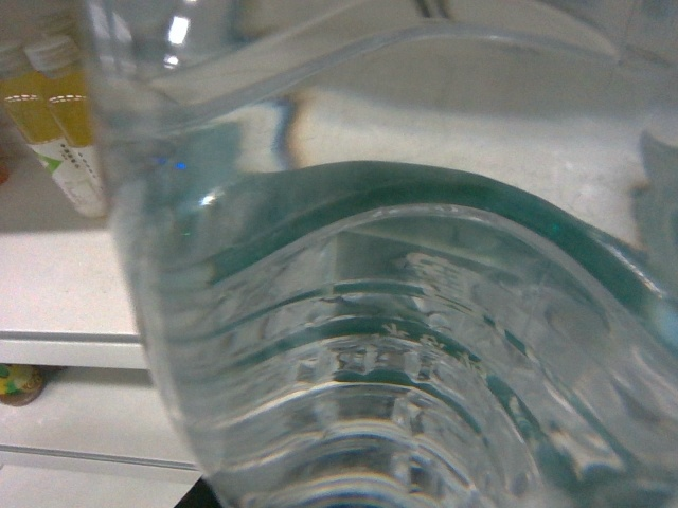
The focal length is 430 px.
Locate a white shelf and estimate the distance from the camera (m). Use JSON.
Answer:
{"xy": [53, 287], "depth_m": 0.389}

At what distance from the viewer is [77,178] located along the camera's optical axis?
41.8 cm

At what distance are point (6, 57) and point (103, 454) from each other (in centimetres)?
47.2

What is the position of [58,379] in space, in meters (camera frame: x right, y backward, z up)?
(-0.451, -0.655, -0.183)

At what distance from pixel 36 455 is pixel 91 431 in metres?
0.080

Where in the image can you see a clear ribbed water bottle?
(403, 339)

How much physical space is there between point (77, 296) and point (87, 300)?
1.3 centimetres

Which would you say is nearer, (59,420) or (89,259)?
(89,259)

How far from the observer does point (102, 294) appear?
37.1 cm

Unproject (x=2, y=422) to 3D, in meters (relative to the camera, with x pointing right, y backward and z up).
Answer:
(-0.505, -0.615, -0.235)

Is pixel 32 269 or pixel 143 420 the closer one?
pixel 32 269

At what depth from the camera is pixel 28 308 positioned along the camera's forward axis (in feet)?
1.226

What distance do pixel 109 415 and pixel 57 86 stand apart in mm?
452

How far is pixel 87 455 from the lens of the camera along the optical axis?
0.560 m

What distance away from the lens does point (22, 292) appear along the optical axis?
0.391 meters

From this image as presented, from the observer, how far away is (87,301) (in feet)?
1.208

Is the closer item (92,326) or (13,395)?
(92,326)

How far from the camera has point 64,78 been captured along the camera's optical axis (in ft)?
1.107

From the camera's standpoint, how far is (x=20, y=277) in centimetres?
40.7
